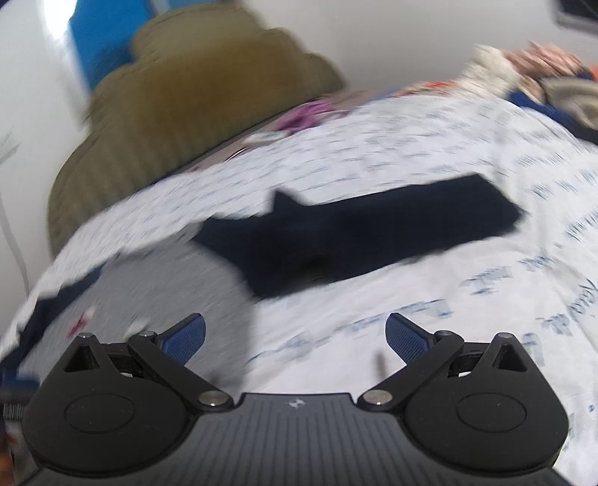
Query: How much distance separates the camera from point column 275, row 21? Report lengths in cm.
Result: 136 centimetres
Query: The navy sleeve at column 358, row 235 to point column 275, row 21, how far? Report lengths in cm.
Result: 184 centimetres
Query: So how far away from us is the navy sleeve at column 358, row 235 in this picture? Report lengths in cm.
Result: 26 centimetres
